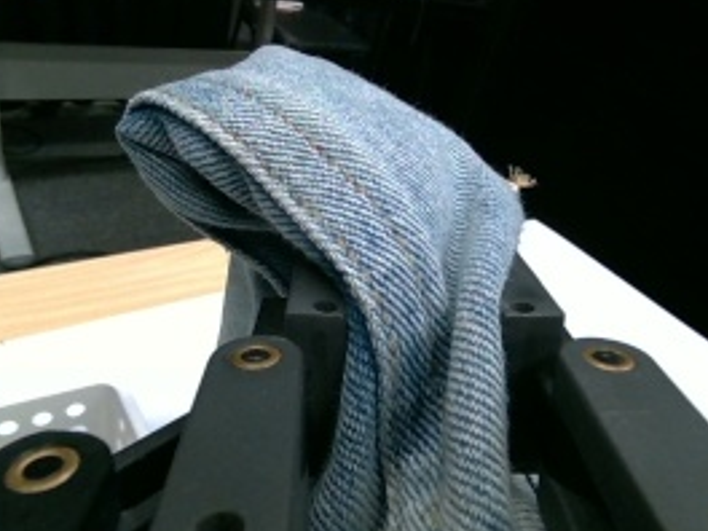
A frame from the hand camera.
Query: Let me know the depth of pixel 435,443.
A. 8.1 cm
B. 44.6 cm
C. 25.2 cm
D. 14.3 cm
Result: A
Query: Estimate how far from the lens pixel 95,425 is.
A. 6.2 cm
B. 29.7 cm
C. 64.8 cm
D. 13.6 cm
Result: B
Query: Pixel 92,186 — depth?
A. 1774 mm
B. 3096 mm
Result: A
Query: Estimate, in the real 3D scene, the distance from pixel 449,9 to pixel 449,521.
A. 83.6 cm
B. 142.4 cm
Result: B
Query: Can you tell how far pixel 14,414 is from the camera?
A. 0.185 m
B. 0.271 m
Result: B
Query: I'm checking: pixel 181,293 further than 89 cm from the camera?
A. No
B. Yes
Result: A
